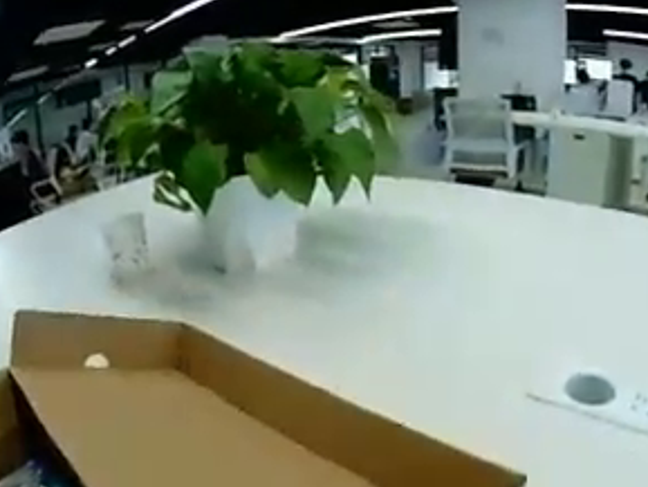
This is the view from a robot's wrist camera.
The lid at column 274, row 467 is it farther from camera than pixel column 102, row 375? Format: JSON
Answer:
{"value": false}
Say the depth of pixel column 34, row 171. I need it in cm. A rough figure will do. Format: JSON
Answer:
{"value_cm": 480}
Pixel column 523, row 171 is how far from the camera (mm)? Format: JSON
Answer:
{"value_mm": 3124}
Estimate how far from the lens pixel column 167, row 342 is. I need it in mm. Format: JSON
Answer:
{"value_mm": 375}
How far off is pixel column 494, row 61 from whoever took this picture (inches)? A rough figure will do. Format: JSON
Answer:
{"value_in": 190}
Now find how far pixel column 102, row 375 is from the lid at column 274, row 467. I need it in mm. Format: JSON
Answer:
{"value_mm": 156}
